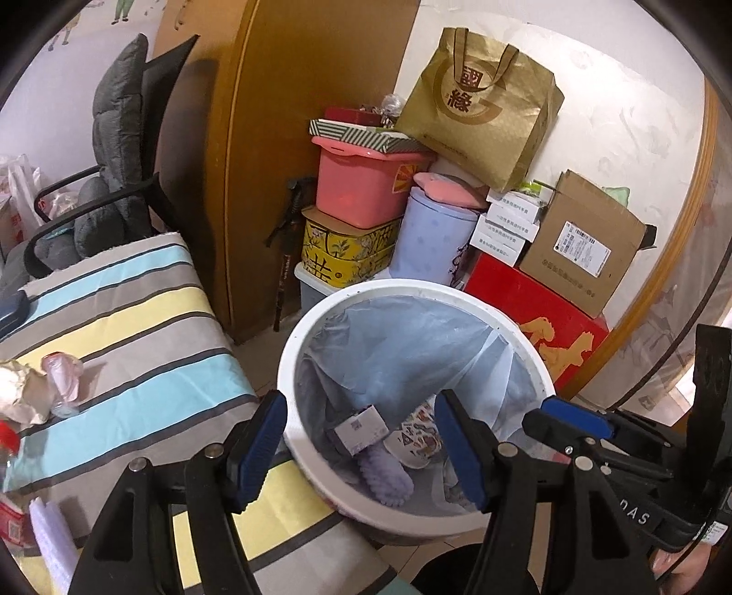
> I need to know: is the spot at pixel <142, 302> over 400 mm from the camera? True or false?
False
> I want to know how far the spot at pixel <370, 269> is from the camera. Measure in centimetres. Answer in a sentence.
Looking through the camera, the spot at pixel <370, 269> is about 80.6 cm away.
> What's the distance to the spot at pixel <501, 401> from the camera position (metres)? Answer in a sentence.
The spot at pixel <501, 401> appears at a camera distance of 0.273 m.
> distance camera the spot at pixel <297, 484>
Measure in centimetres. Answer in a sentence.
The distance between the lens and the spot at pixel <297, 484> is 15.2 cm.
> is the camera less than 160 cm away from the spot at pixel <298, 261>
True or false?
True
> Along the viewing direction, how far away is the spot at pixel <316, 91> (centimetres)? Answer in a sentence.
The spot at pixel <316, 91> is at a depth of 49.2 cm.
